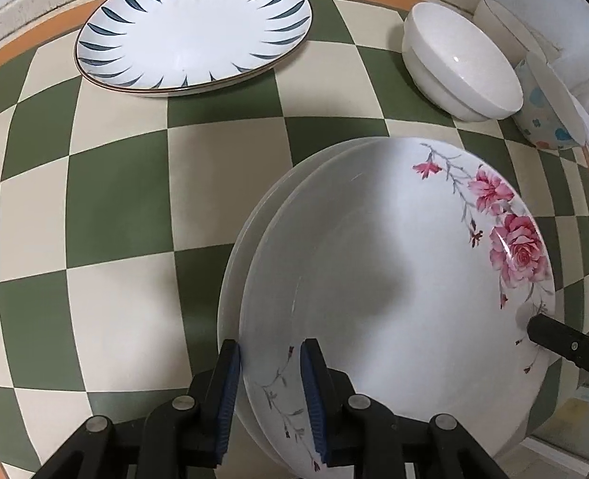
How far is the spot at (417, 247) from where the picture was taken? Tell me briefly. Depth: 16.3 cm.
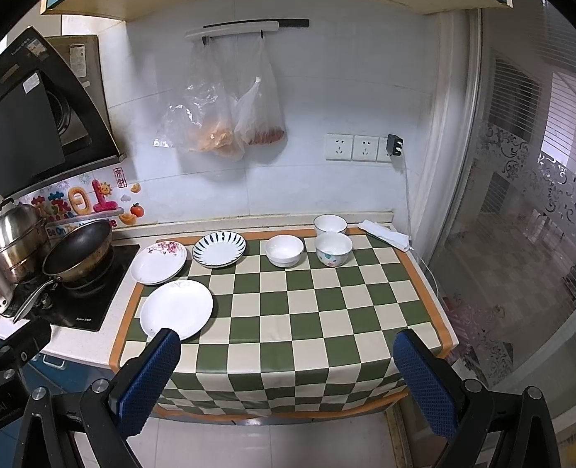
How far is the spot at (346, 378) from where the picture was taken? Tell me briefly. Depth: 53.1 cm.
